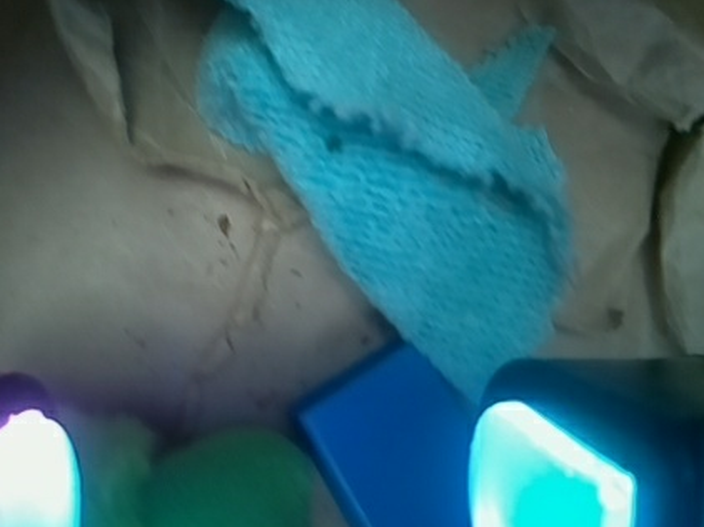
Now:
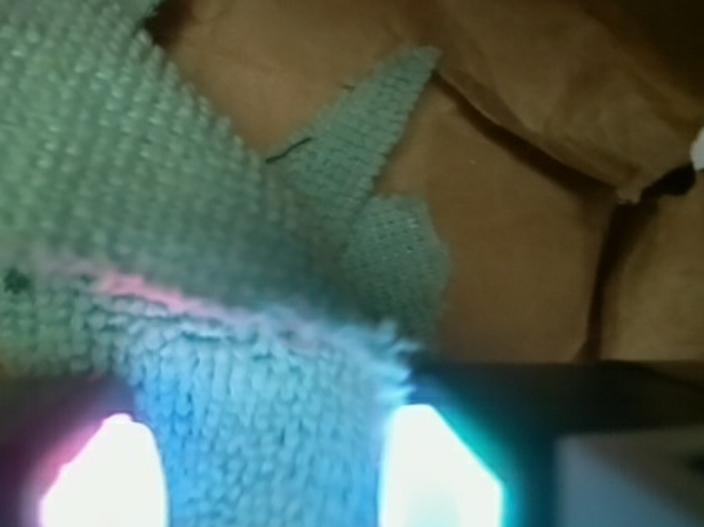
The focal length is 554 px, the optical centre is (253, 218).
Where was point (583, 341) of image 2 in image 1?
[648, 229]
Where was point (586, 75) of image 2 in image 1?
[656, 49]
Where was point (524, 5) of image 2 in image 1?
[618, 2]
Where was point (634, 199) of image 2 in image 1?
[687, 128]
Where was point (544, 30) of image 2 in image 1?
[630, 19]
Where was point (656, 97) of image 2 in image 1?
[701, 63]
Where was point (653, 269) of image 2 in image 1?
[695, 178]
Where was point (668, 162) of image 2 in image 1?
out of view
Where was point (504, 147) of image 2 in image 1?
[593, 99]
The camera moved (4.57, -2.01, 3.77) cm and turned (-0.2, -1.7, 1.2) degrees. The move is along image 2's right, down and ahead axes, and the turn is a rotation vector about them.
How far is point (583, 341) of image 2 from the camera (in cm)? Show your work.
Match in image 1: (648, 229)
Lens distortion: too large to triangulate
Depth ≈ 9.1 cm
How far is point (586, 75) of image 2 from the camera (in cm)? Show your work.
Match in image 1: (656, 49)
Lens distortion: too large to triangulate
Depth ≈ 7.9 cm
